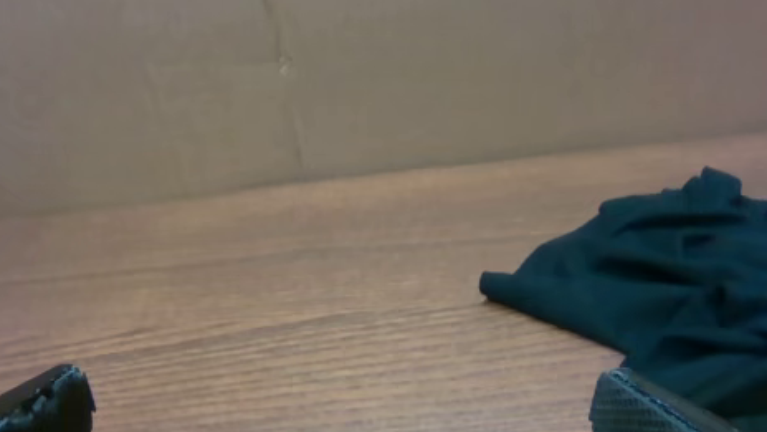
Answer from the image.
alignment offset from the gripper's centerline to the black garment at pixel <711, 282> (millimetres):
235 right; 118 down
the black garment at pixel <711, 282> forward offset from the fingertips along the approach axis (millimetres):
217
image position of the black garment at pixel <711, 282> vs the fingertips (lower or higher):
higher
